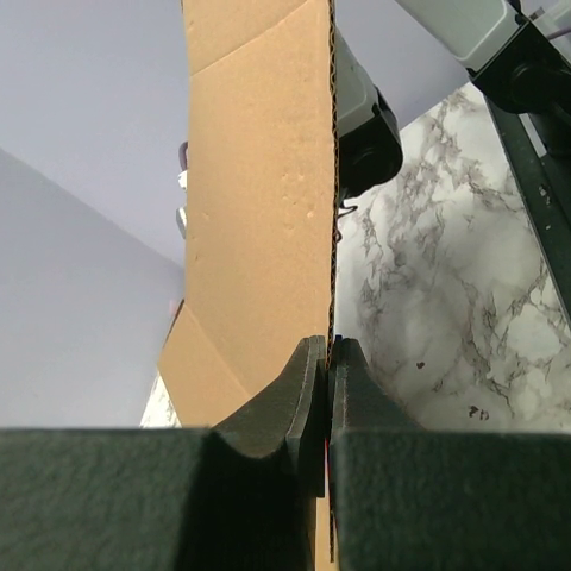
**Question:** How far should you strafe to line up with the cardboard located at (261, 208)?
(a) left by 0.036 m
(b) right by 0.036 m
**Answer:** (a) left by 0.036 m

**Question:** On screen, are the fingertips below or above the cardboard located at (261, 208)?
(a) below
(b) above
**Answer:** (a) below

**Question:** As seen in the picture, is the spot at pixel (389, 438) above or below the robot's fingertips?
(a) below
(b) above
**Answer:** (a) below

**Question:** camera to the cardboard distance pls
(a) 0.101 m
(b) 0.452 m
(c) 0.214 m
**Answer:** (c) 0.214 m

